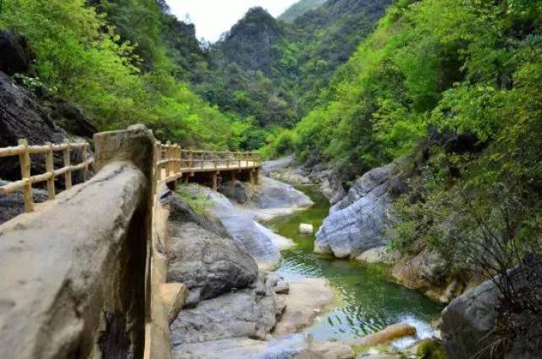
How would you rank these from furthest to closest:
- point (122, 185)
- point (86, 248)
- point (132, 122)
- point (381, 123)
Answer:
point (381, 123) > point (132, 122) > point (122, 185) > point (86, 248)

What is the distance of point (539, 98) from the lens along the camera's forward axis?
5.74 m

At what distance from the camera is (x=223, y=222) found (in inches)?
633

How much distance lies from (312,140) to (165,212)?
34.0 m

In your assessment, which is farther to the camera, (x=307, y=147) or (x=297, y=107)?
(x=297, y=107)

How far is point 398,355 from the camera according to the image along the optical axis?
7484 mm

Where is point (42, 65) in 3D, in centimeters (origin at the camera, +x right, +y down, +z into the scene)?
(-712, -355, 1414)

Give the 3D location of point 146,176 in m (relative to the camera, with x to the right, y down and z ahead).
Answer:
(-0.72, -0.02, 2.61)

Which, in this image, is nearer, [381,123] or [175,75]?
[381,123]

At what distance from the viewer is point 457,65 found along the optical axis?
51.9 ft

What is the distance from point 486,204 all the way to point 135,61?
1171 inches

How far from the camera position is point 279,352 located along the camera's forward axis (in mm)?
7344

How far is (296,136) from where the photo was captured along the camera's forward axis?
45969 mm

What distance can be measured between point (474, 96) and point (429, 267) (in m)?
4.85

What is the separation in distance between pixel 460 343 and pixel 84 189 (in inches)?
221

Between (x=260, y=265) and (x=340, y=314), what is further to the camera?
(x=260, y=265)

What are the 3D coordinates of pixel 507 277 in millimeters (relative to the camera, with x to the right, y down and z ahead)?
(2893, 1196, 5539)

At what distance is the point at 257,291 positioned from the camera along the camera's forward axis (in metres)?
10.4

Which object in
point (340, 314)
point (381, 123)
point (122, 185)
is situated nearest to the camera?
point (122, 185)

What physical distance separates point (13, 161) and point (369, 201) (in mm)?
11715

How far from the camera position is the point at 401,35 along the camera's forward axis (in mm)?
24391

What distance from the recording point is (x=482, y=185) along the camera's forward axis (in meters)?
7.23

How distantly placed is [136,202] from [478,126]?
798 centimetres
